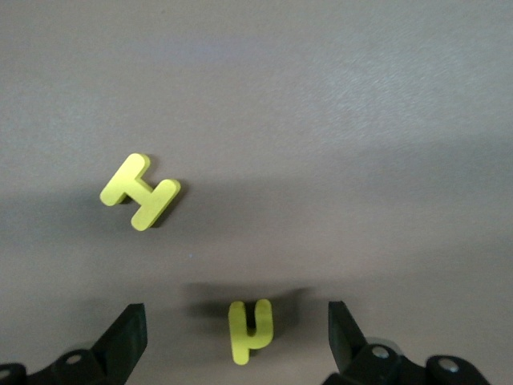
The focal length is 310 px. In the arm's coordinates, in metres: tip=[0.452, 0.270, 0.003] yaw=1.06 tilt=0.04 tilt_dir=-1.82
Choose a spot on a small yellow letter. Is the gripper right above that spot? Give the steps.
Small yellow letter: at (240, 341)
Spot straight below the gripper: (238, 304)
Error right in the image ~ 0.001 m
Error up in the image ~ -0.019 m
Image right, in the arm's axes = (cos(yaw), sin(yaw)) = (cos(1.06), sin(1.06)) = (0.489, 0.872)
Image up, in the arm's axes = (-sin(yaw), cos(yaw)) = (-0.872, 0.489)
Move = error right * image right + error up * image up = 0.001 * (0.489, 0.872) + (-0.019) * (-0.872, 0.489) = (0.017, -0.008) m
Target = tip + move = (0.452, 0.270) + (0.017, -0.008) = (0.469, 0.262) m
Length of the move = sqrt(0.017**2 + (-0.008)**2) = 0.019 m
Lined up (within 0.02 m)? 0.019 < 0.02, so yes
